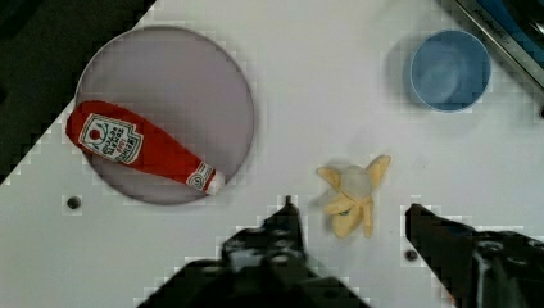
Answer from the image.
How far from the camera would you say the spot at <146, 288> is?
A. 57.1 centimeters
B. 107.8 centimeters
A. 57.1 centimeters
